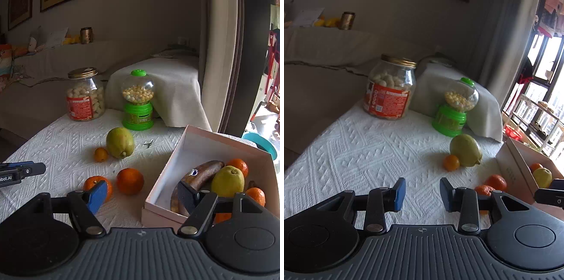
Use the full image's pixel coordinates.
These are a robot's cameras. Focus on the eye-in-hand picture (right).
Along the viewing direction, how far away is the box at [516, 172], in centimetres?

About 28.9 centimetres.

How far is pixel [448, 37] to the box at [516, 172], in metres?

About 1.154 metres.

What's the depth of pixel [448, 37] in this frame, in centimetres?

About 105.9 centimetres.

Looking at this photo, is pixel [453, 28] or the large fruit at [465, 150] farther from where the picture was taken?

Pixel [453, 28].

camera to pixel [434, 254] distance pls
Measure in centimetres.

About 4.7 centimetres.

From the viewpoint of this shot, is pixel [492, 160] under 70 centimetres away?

Yes.

